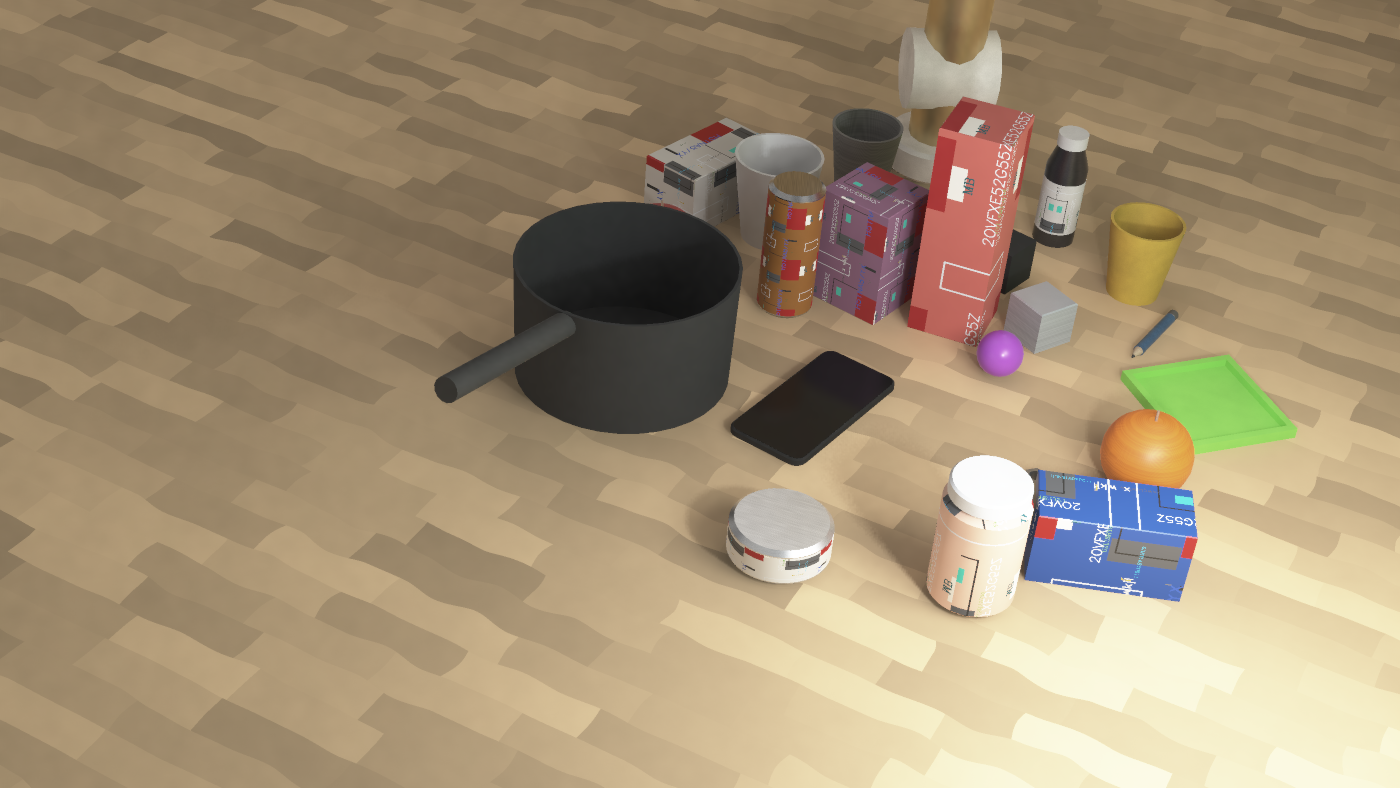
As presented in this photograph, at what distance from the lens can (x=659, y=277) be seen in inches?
71.12

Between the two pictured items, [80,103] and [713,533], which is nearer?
[713,533]

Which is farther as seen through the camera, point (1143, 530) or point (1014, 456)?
point (1014, 456)

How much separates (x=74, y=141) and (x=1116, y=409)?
42.90 inches

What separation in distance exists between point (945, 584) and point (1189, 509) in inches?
8.19

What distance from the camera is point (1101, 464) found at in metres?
1.656

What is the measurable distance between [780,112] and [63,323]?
0.823 metres

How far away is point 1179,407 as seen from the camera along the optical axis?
1.764 metres

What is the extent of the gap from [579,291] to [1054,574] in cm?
52.7

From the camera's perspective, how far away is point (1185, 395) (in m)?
1.780

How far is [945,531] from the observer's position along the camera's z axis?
1.489 m

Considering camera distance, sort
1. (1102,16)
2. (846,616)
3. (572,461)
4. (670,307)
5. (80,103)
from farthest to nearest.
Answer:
1. (1102,16)
2. (80,103)
3. (670,307)
4. (572,461)
5. (846,616)

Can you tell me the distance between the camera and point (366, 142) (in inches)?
80.77

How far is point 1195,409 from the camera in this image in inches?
69.43

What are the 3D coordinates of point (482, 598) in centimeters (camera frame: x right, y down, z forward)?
(-16.8, 15.8, 150.1)

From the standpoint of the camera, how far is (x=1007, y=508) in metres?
1.455

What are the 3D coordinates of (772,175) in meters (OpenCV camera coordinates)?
(0.070, -0.210, 1.871)
